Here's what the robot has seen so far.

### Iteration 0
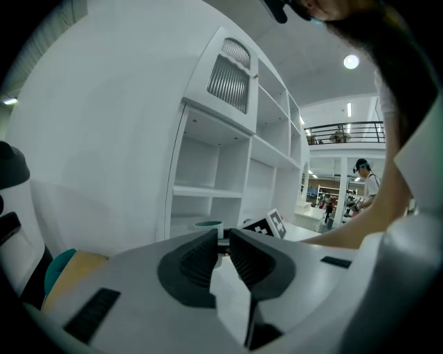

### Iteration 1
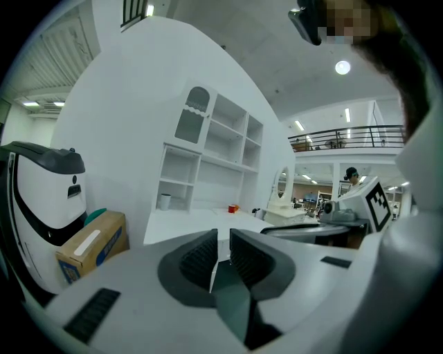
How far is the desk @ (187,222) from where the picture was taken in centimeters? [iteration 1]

65.7

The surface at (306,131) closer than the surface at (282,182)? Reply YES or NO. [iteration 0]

NO

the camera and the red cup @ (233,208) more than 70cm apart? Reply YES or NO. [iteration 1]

YES

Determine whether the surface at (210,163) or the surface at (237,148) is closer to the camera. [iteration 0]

surface at (237,148)

